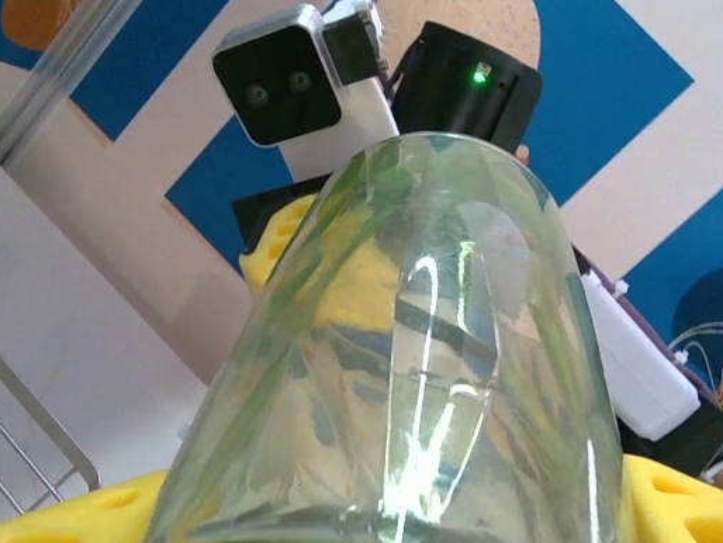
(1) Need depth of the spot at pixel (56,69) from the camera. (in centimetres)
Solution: around 82.0cm
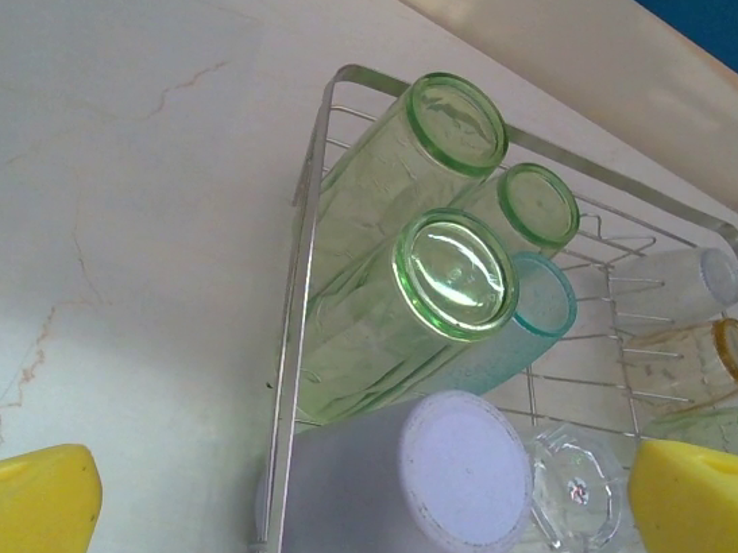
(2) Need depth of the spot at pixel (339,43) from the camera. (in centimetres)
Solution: around 50.4cm
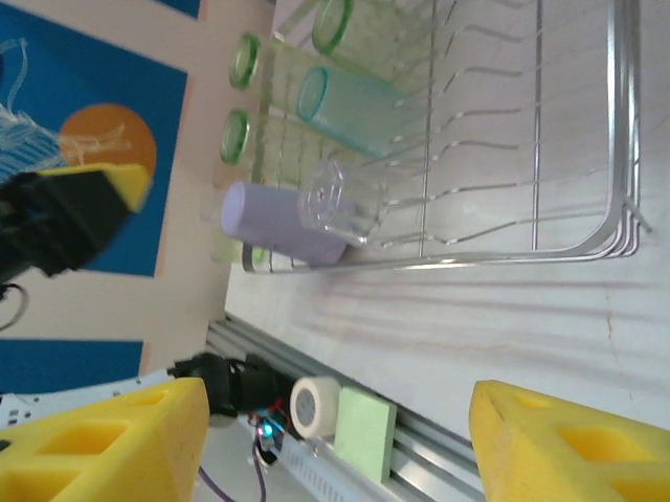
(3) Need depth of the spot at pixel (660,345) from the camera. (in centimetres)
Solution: around 24.8cm
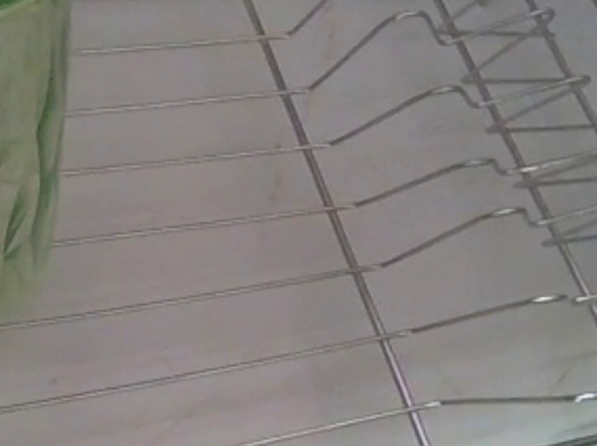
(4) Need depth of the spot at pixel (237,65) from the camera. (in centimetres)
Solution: around 41.0cm
